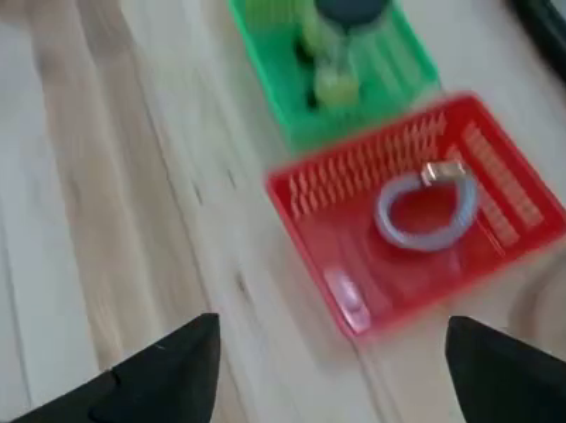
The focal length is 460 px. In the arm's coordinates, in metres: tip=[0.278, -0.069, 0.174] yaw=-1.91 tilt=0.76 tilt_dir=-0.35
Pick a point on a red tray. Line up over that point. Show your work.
Red tray: at (380, 281)
Where the gripper would land: (303, 404)
Gap right in the picture ≈ 0.052 m
Gap up in the picture ≈ 0.079 m
Picture right, in the arm's axes = (cos(yaw), sin(yaw)) = (cos(-1.91), sin(-1.91)) = (-0.333, -0.943)
Picture up, in the arm's axes = (-sin(yaw), cos(yaw)) = (0.943, -0.333)
Move = gap right · picture right + gap up · picture up = 0.052 · (-0.333, -0.943) + 0.079 · (0.943, -0.333) = (0.057, -0.075) m
New position = tip + move = (0.278, -0.069) + (0.057, -0.075) = (0.335, -0.144) m
Distance to move = √(0.057² + (-0.075)²) = 0.094 m
Lined up to begin with (within 0.02 m)? 0.094 ≥ 0.02, so no
